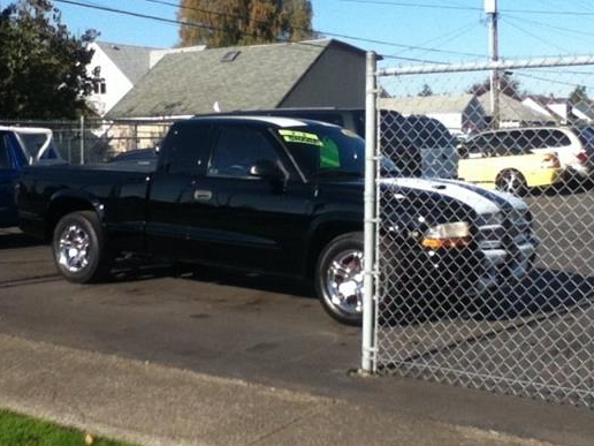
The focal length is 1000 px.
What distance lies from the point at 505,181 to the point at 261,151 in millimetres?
2301

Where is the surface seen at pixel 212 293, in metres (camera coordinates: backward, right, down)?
(-10.20, -0.86, 0.72)

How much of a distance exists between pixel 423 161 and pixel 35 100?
83.6ft

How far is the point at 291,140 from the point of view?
928cm

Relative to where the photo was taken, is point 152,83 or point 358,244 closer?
point 358,244

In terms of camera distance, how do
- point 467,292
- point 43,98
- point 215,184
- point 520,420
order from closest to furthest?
point 520,420 → point 467,292 → point 215,184 → point 43,98

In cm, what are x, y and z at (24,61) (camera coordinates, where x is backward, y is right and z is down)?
(-3228, -885, -524)

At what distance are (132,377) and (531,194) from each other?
3.69 metres

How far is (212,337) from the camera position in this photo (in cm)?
825

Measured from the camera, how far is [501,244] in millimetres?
8248

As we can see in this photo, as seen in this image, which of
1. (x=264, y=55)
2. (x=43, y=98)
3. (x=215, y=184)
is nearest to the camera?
(x=215, y=184)

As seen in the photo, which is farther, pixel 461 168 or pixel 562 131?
pixel 461 168

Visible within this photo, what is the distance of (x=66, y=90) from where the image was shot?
3571 centimetres

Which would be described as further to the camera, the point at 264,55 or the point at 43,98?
the point at 264,55

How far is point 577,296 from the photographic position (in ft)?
30.8

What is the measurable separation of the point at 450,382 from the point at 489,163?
10.4 feet

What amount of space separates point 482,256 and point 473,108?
1.72 metres

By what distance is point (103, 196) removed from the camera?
10.4 m

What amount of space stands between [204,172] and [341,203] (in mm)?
1716

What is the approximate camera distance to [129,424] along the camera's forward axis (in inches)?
235

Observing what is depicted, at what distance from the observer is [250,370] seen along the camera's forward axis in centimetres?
718

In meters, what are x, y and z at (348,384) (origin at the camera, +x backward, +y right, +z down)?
(-6.74, 0.34, 1.08)

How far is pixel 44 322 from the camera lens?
8880 millimetres
